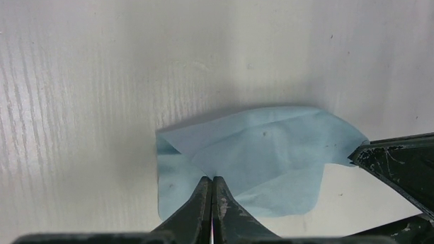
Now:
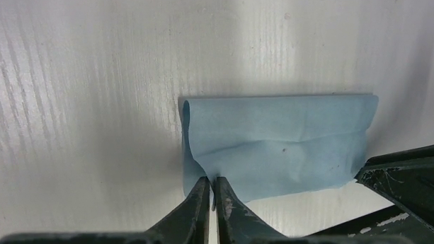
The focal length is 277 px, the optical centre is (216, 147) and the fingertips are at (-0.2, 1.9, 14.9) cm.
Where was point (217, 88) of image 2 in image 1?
[188, 121]
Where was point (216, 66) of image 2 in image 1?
[187, 106]
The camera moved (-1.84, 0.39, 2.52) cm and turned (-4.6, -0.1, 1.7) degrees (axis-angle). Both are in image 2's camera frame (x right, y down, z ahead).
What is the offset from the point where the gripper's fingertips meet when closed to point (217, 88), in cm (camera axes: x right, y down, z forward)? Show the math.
In image 1: (188, 121)
Lens distortion: small
Corrected for the turn = (188, 121) rotated by (4.6, 0.1, -1.7) degrees = (187, 99)
Disparity in x = 187 - 217 = -30 px
Pixels from centre = 187 - 216 = -29 px
Depth = (focal length · move right - pixels from centre · move ahead) / disparity = (277 · (-1.84) - (-29) · 2.52) / (-30) = (-509.68 - (-73.08)) / (-30) = -436.6 / (-30) = 14.6 cm
Right of the camera = (x - centre x) · depth / focal length = (217 - 216) · 14.6 / 277 = 0.1 cm
Down from the camera = (y - centre y) · depth / focal length = (88 - 147) · 14.6 / 277 = -3.1 cm
Offset = (right, down, depth) - fingertips = (0.1, -3.1, 14.6) - (-0.2, 1.9, 14.9) = (0.3, -5.0, -0.3) cm
Between the fingers? no
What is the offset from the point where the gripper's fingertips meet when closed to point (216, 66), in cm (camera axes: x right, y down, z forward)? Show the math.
In image 1: (187, 106)
Lens distortion: small
Corrected for the turn = (187, 106) rotated by (4.6, 0.1, -1.7) degrees = (185, 84)
Disparity in x = 185 - 216 = -31 px
Pixels from centre = 185 - 216 = -31 px
Depth = (focal length · move right - pixels from centre · move ahead) / disparity = (277 · (-1.84) - (-31) · 2.52) / (-31) = (-509.68 - (-78.12)) / (-31) = -431.56 / (-31) = 13.9 cm
Right of the camera = (x - centre x) · depth / focal length = (216 - 216) · 13.9 / 277 = 0.0 cm
Down from the camera = (y - centre y) · depth / focal length = (66 - 147) · 13.9 / 277 = -4.1 cm
Offset = (right, down, depth) - fingertips = (0.0, -4.1, 13.9) - (-0.2, 1.9, 14.9) = (0.2, -6.0, -1.0) cm
Between the fingers? no
